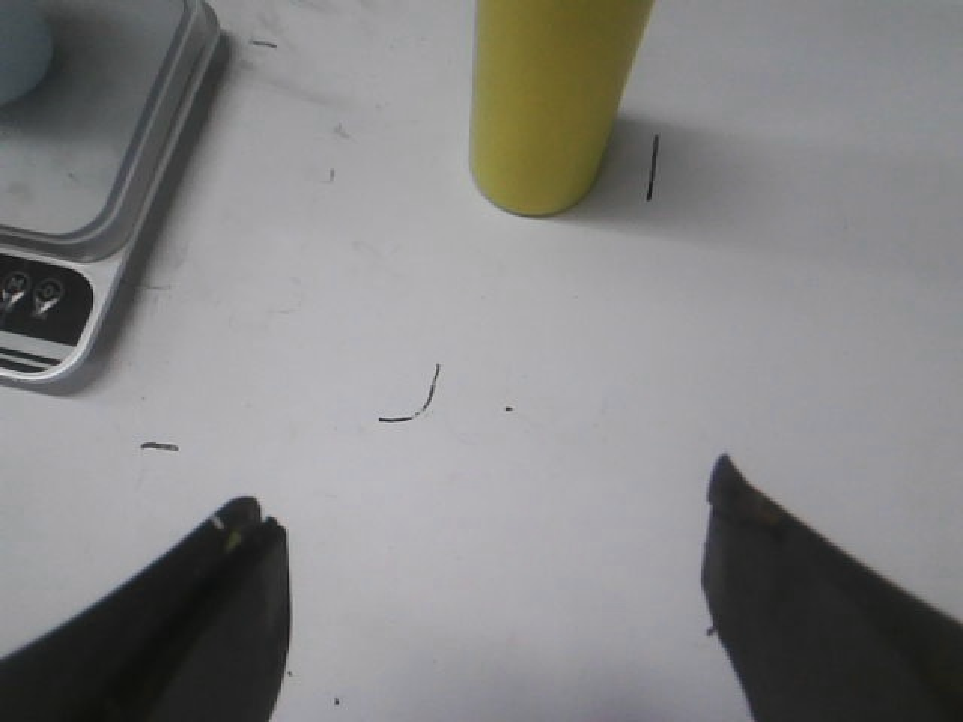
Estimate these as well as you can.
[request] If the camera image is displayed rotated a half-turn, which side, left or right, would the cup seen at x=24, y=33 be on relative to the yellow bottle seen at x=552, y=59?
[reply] Right
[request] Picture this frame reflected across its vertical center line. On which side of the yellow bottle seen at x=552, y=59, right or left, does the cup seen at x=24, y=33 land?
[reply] Right
